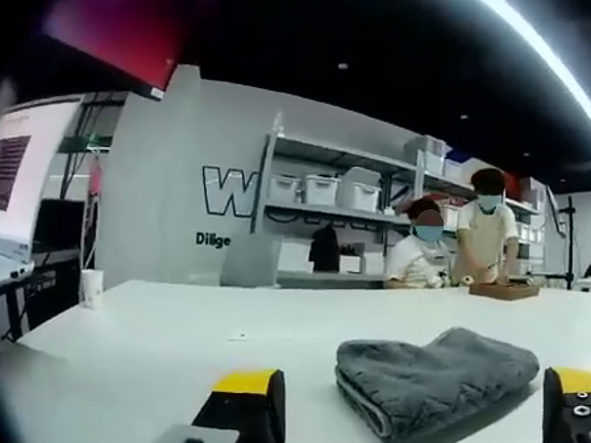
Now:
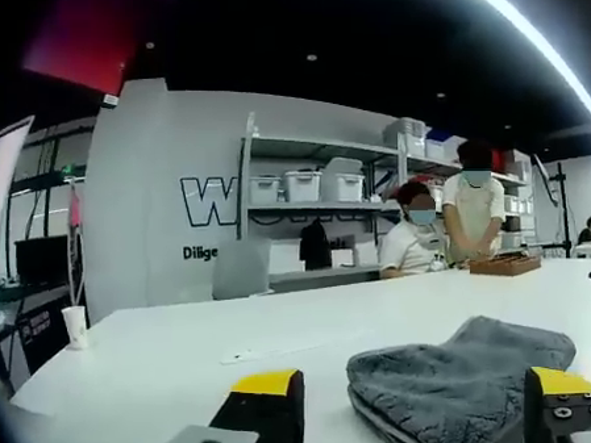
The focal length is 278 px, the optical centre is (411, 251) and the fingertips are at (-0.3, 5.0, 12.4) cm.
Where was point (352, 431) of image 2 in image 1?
[334, 404]
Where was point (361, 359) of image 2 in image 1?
[350, 345]
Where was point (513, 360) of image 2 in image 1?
[479, 365]
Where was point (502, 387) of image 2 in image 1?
[459, 381]
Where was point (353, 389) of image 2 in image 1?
[339, 369]
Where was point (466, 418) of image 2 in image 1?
[423, 398]
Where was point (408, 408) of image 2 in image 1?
[379, 384]
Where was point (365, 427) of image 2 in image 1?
[344, 400]
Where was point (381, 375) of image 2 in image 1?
[363, 360]
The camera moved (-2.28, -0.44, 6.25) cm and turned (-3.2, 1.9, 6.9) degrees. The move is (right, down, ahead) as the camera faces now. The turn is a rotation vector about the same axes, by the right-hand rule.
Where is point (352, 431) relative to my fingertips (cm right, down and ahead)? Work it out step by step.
Match in image 1: (334, 404)
Lens distortion: too large to triangulate
Depth ≈ 23.2 cm
Right of the camera ≈ -6.0 cm
Down from the camera ≈ 18.2 cm
From the fingertips = (right, down, depth) - fingertips = (-6.0, 18.2, 23.2) - (-0.3, 5.0, 12.4) = (-5.7, 13.2, 10.8) cm
Is that point where the fingertips would close? no
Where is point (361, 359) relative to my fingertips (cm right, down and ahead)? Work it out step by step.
Match in image 1: (350, 345)
Lens distortion: small
With the camera's turn undone = (350, 345) rotated by (3.2, -1.9, -6.9) degrees = (352, 336)
Disparity in y = 336 - 359 = -23 px
Pixels from centre = 336 - 251 = 85 px
Depth = (focal length × move down - pixels from centre × move ahead) / disparity = (278 × (-0.44) - 85 × 6.25) / (-23) = (-122.32 - 531.25) / (-23) = -653.57 / (-23) = 28.4 cm
Right of the camera ≈ -5.5 cm
Down from the camera ≈ 11.8 cm
From the fingertips = (right, down, depth) - fingertips = (-5.5, 11.8, 28.4) - (-0.3, 5.0, 12.4) = (-5.2, 6.8, 16.0) cm
Is that point where the fingertips would close? no
